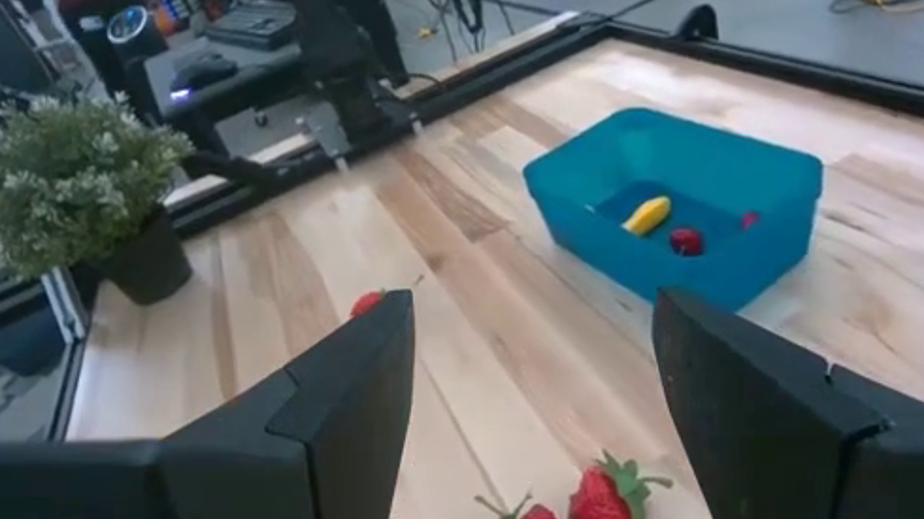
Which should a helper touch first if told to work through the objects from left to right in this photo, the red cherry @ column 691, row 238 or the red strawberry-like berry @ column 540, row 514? the red strawberry-like berry
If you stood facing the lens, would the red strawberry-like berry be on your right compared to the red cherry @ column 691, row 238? yes
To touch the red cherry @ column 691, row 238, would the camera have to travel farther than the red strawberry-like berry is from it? yes
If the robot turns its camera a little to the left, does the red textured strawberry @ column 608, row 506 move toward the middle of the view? no
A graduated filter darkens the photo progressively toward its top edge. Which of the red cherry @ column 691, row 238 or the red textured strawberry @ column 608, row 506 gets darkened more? the red cherry
